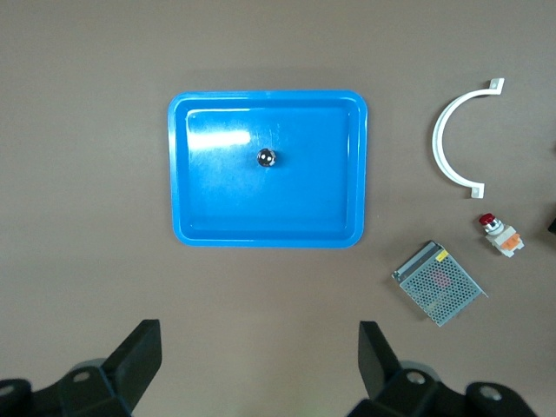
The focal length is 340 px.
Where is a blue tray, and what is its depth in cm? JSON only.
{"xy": [304, 201], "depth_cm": 60.7}
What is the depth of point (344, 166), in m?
0.59
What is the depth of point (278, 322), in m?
0.65
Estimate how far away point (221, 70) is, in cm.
57.9
